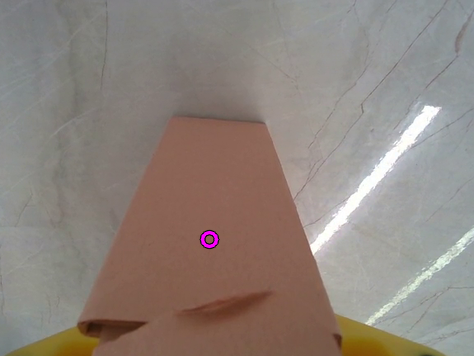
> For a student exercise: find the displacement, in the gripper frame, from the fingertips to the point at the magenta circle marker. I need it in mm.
Left 2 mm, up 33 mm, back 8 mm
